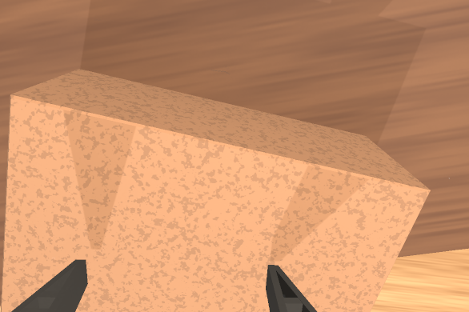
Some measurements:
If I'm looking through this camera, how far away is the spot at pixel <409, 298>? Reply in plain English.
Estimated at 20.4cm.
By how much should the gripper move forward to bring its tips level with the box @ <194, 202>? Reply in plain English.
0.7cm ahead.
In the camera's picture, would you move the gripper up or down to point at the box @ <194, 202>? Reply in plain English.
It has to go up to point at the box @ <194, 202>.
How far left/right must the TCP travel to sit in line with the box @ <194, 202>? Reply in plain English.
Maybe 0.6cm right.
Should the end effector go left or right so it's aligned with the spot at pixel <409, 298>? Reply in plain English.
The answer is right.
